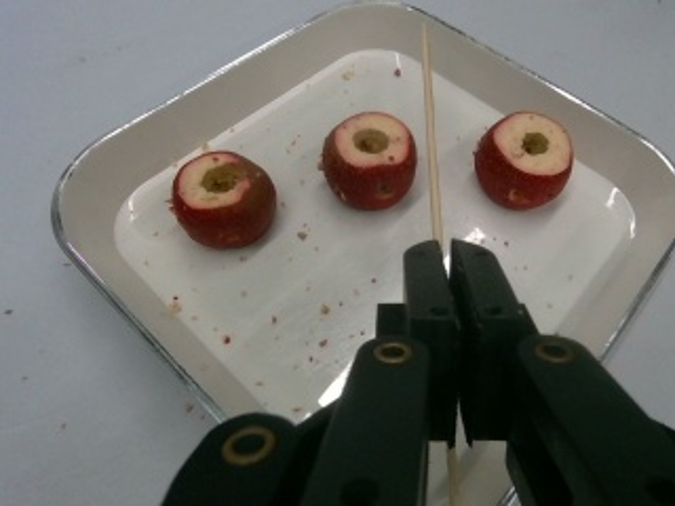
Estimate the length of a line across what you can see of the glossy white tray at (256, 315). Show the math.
True span ≈ 17.4 cm
Edges: (82, 265), (646, 143)
Span in pixels = √((646 − 82)² + (265 − 143)²) = 577 px
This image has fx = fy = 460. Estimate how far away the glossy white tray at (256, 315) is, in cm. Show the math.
Distance from the camera = focal length × true span / span in pixels = 460 × 17.4 / 577 = 13.9 cm
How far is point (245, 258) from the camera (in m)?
0.14
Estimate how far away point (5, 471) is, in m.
0.11
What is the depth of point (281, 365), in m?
0.12
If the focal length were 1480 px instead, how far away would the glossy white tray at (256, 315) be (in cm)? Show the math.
Distance from the camera = focal length × true span / span in pixels = 1480 × 17.4 / 577 = 44.6 cm
